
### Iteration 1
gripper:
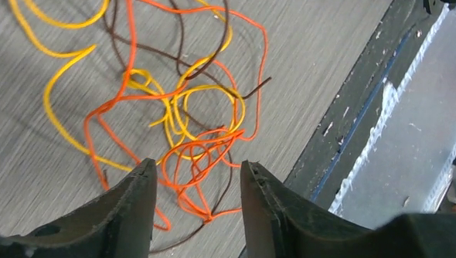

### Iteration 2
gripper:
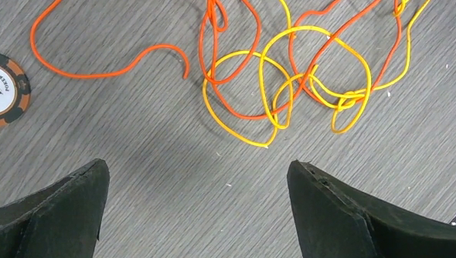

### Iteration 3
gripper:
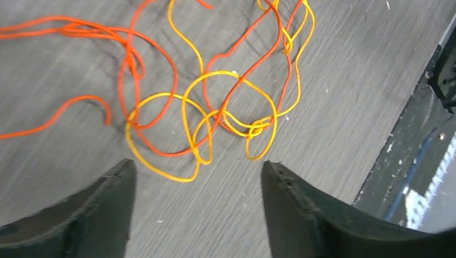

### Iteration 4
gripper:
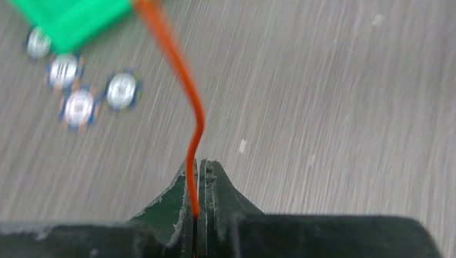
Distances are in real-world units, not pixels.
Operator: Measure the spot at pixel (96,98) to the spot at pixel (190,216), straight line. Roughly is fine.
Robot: roughly 27 cm
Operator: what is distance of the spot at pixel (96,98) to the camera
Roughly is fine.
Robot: roughly 32 cm
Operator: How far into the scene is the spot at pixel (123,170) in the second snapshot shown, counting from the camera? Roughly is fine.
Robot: roughly 20 cm
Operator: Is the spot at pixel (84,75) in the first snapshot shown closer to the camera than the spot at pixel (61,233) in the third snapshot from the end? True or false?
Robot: false
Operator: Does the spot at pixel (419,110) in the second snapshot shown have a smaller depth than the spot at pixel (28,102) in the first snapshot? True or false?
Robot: false
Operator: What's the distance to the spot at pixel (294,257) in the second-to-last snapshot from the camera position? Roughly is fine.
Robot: roughly 10 cm
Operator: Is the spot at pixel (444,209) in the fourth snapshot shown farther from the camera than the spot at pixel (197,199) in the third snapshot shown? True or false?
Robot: true
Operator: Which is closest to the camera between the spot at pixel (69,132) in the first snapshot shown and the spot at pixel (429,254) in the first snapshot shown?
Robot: the spot at pixel (429,254) in the first snapshot shown
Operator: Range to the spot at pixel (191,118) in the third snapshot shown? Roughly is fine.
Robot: roughly 23 cm
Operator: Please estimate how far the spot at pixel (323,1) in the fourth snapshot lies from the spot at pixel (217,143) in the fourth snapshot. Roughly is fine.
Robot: roughly 18 cm
